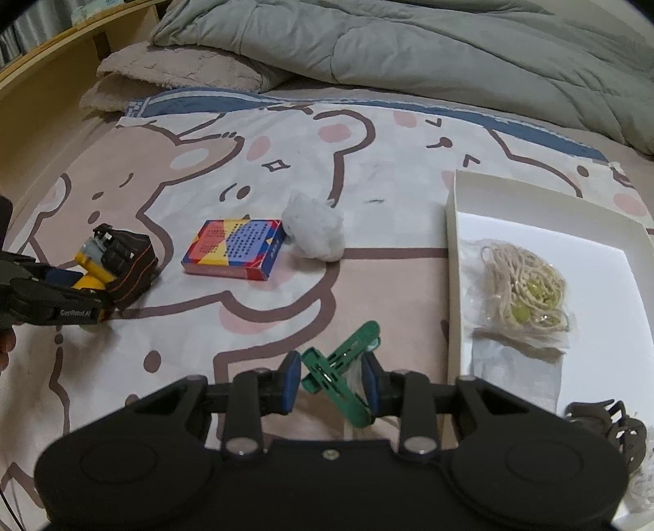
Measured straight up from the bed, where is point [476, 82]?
3.8 cm
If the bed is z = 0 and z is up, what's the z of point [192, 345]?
0.0 cm
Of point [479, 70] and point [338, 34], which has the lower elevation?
point [479, 70]
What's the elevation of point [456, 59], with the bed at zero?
7.3 cm
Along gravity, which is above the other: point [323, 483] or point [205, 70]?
point [323, 483]
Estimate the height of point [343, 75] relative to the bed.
1.9 cm
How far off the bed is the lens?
21.1 cm
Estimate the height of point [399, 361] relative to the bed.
0.0 cm
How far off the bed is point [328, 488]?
15.3 cm
